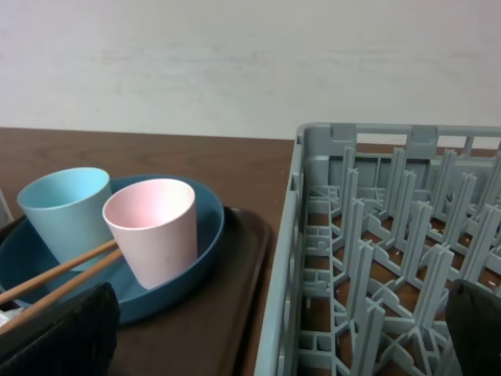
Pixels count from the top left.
The lateral correction needed for the plate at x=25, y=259 is to the left.
Counting only the direction the gripper points, the plate is ahead of the jaw tips by 0.18 m.
